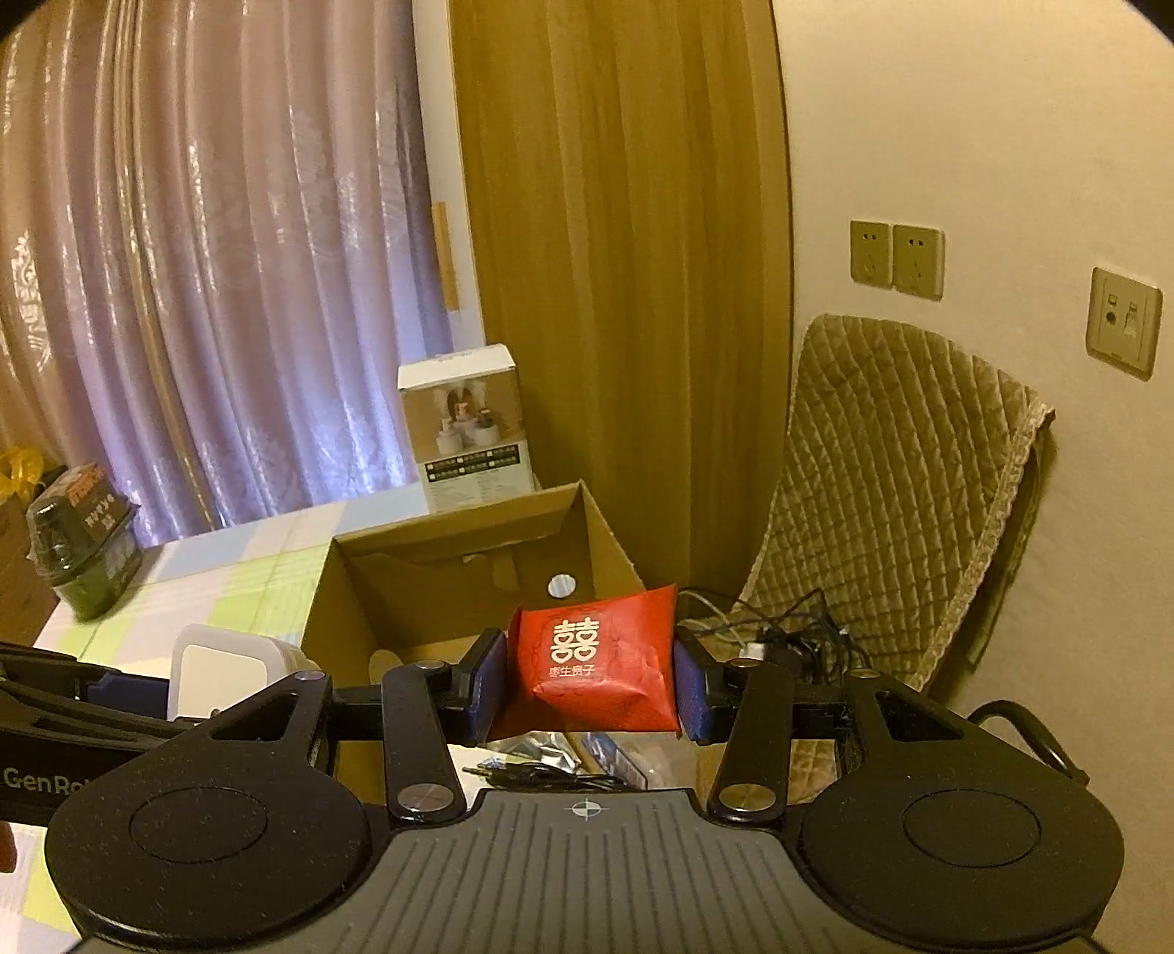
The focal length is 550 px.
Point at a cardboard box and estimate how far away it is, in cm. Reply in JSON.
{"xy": [462, 402], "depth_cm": 58.2}
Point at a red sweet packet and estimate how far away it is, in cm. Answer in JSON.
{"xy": [593, 667], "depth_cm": 12.7}
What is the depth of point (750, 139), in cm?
67.2
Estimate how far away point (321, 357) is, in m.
1.395
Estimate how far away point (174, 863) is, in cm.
3.6
